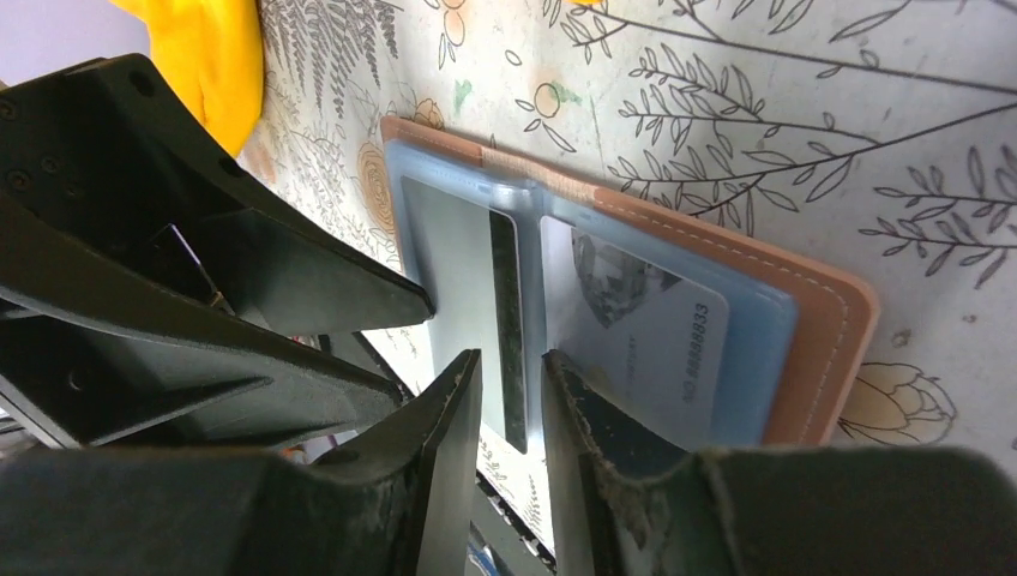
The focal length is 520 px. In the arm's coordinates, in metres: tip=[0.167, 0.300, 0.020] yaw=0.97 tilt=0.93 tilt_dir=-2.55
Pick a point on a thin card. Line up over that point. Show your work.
Thin card: pixel (637, 321)
Where the gripper would land: (521, 352)
Offset right in the image ≈ 0.037 m
Offset up in the image ≈ 0.030 m
Image right, in the arm's axes = (cos(yaw), sin(yaw)) = (cos(0.97), sin(0.97)) = (0.565, 0.825)
Image up, in the arm's axes = (-sin(yaw), cos(yaw)) = (-0.825, 0.565)
Move = offset right × image right + offset up × image up = 0.037 × (0.565, 0.825) + 0.030 × (-0.825, 0.565) = (-0.004, 0.047) m
Goal = tip + move = (0.167, 0.300) + (-0.004, 0.047) = (0.163, 0.347) m
Distance to move = √((-0.004)² + 0.047²) = 0.047 m
Lined up to begin with (within 0.02 m)? 0.047 ≥ 0.02, so no
